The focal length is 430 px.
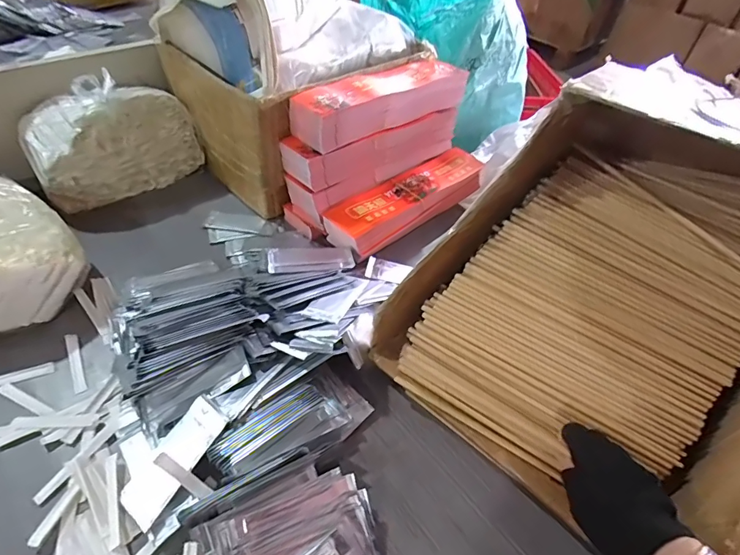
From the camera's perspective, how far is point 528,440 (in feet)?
1.567

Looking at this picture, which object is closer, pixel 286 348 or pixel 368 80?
pixel 286 348

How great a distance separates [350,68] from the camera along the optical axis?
0.740m

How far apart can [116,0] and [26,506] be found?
4.986ft

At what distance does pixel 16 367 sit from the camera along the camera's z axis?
531mm

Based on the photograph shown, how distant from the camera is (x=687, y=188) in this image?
58.1 centimetres

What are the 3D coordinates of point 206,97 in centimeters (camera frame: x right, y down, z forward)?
(-25.6, -28.3, 67.7)

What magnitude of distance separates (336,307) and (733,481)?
425 mm

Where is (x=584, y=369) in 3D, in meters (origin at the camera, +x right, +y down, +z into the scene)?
(0.241, 0.104, 0.485)

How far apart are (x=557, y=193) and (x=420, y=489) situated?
0.420m

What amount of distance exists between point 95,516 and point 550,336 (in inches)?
20.13

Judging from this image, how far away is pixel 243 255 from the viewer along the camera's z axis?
681mm

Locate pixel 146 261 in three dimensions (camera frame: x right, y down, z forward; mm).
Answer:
(-386, -27, 743)

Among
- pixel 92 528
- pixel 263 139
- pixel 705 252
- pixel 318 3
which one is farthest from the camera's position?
pixel 318 3

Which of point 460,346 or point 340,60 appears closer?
point 460,346

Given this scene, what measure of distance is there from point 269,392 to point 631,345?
40.7 centimetres

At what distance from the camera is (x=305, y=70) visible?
67.8cm

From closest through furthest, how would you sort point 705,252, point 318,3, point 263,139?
1. point 705,252
2. point 263,139
3. point 318,3

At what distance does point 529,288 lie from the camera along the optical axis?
52.6 cm

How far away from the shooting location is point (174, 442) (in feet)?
1.450

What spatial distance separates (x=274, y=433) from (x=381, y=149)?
19.39 inches

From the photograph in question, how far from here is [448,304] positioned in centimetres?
53.6
